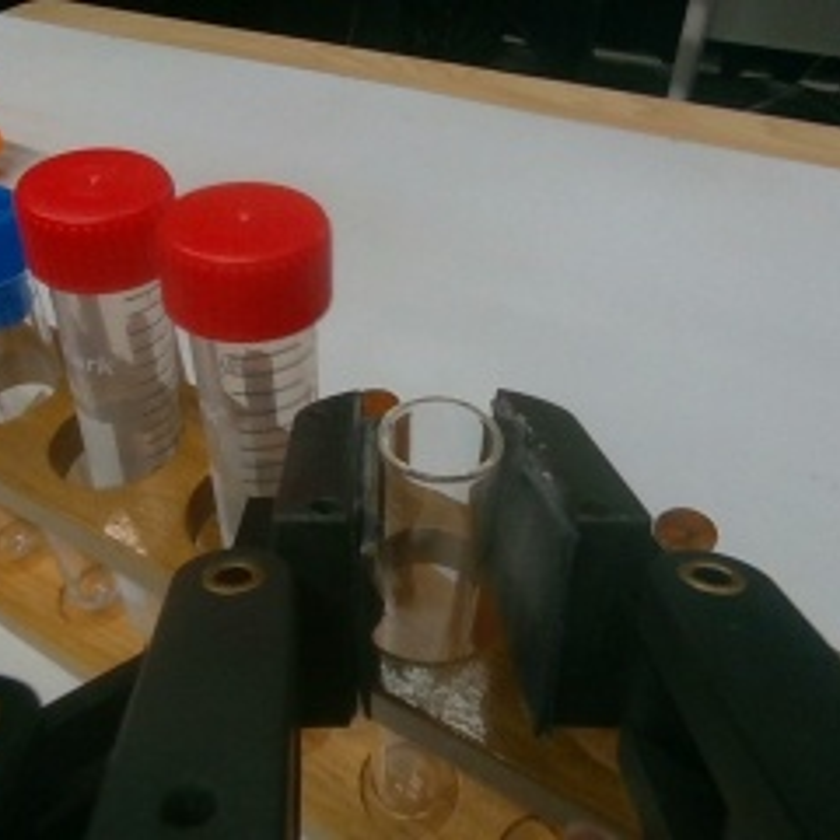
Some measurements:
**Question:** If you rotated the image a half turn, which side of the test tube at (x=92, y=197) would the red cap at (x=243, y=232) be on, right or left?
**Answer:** Left.

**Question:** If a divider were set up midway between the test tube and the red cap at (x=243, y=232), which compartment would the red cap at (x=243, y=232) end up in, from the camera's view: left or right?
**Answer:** Right.

